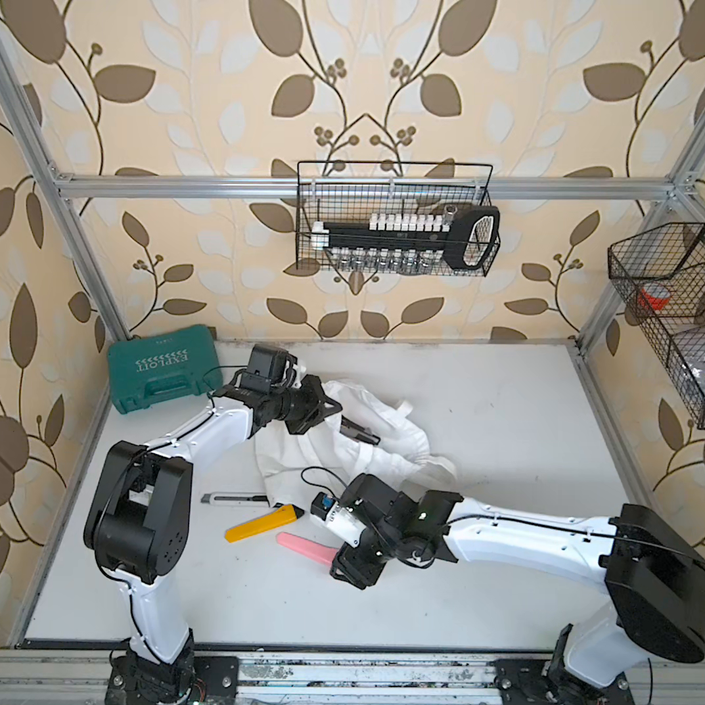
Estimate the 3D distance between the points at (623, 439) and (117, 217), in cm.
121.1
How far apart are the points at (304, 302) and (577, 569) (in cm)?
85.6
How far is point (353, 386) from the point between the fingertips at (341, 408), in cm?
4.6
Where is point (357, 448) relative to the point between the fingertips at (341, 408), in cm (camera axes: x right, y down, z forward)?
2.6, 6.9, -6.1
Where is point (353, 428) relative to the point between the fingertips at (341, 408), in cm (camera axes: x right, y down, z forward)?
2.6, 4.5, 8.3
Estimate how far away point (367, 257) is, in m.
0.887
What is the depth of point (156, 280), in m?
1.124
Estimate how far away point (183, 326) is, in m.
1.219
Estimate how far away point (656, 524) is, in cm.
46.7
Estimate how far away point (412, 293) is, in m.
1.155
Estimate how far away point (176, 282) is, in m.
1.141
